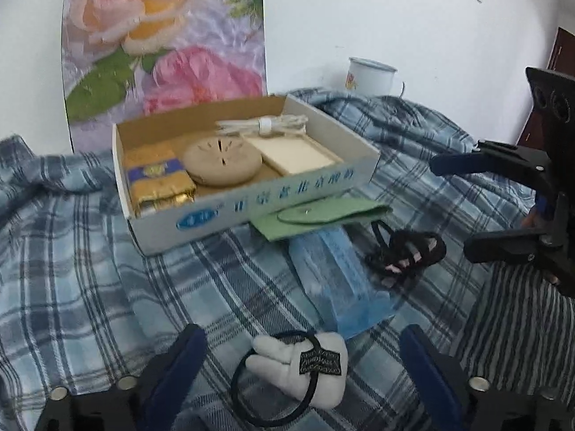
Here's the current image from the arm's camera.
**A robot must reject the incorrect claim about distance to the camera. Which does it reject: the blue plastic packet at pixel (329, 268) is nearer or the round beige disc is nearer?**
the round beige disc is nearer

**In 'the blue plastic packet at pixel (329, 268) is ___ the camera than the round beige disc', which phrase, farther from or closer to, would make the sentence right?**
closer to

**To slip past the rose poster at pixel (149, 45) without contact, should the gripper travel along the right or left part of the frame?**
right

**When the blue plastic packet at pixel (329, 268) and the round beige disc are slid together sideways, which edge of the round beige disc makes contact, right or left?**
right

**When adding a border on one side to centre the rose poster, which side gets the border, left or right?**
left

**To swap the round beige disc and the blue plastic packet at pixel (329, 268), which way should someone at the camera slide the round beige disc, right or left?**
right

